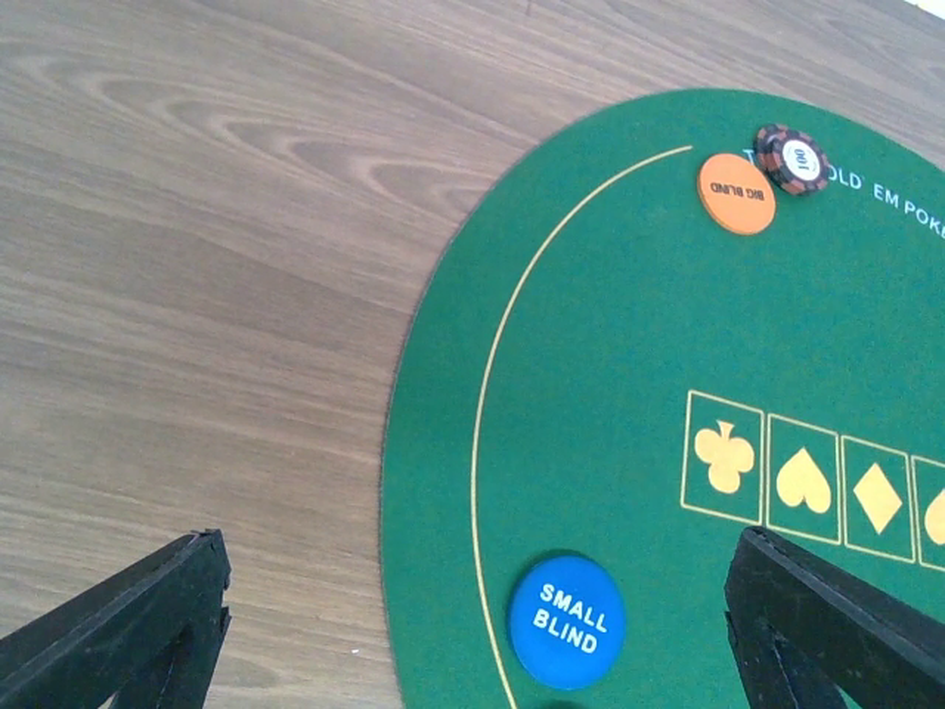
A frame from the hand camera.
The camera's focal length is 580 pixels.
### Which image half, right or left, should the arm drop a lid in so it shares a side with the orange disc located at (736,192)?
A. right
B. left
A. right

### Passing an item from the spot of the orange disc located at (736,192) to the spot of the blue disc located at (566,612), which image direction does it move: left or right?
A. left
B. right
A. left

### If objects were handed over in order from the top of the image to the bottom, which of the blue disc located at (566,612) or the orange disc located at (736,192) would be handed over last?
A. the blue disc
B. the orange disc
A. the blue disc

